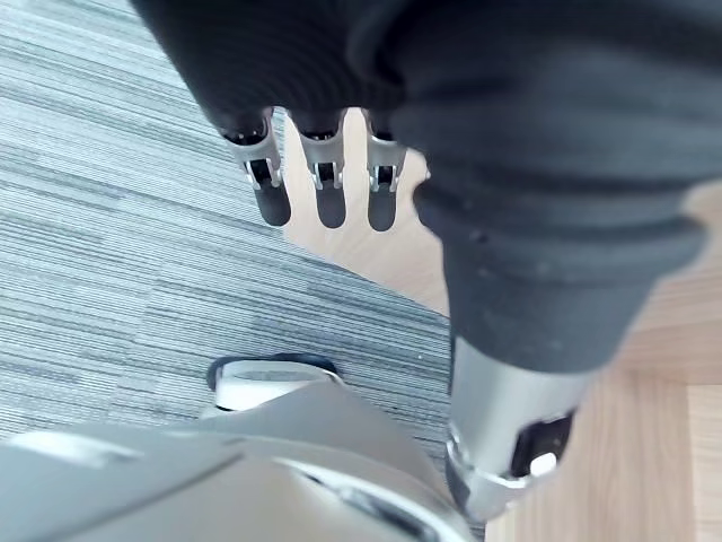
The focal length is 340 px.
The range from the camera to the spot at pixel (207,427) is 14.8 centimeters.
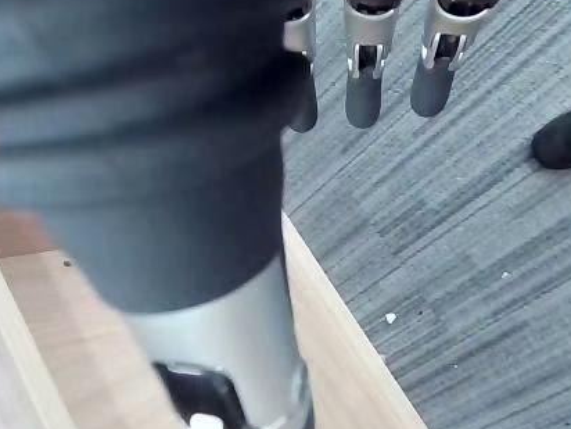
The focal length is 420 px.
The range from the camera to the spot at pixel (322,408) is 64.8 centimeters.
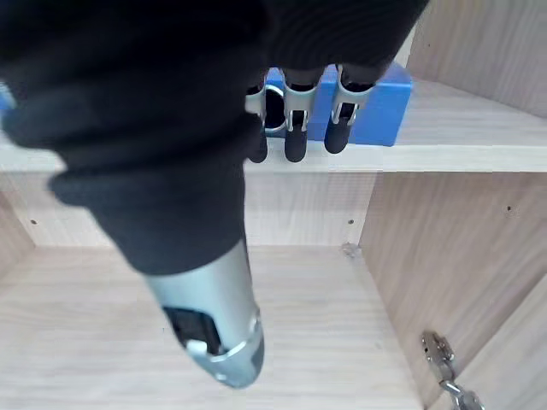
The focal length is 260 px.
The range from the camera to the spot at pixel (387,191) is 44.9 centimeters.
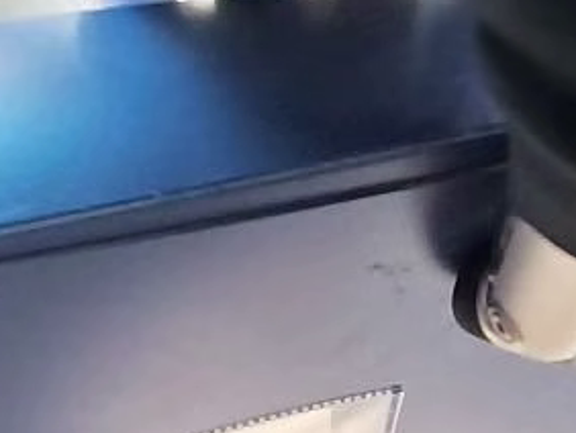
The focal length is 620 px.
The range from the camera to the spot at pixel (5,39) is 11.5 centimeters.
